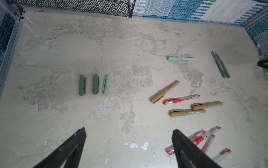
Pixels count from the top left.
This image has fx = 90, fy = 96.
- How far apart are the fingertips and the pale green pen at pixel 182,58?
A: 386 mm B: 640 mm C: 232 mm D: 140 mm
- A
